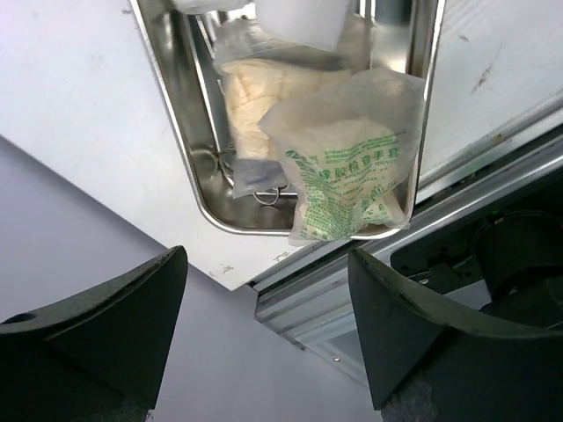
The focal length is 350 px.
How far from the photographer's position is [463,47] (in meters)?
0.205

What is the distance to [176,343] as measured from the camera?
35.5 cm

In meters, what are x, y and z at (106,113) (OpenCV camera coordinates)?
(-0.143, -0.083, 0.282)

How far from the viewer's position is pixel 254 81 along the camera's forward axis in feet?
0.681

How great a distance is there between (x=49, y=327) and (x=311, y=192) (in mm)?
166

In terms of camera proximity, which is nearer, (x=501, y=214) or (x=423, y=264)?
(x=501, y=214)

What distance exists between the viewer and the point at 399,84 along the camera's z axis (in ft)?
0.605

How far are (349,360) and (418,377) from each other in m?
0.426

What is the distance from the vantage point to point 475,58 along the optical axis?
0.208 metres

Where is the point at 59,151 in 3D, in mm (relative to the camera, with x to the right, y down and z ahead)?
(-204, -59, 318)

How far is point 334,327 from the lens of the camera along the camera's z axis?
419 millimetres

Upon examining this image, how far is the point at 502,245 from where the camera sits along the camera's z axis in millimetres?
247

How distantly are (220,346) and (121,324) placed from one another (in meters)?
0.320

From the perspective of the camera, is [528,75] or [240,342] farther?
[240,342]

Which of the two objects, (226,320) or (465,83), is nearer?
(465,83)

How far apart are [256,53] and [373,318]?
16.7 cm

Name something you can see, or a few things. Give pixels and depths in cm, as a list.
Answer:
- packet [347, 168]: 19.7 cm
- tray [177, 98]: 22.5 cm

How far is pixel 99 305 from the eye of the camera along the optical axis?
84mm
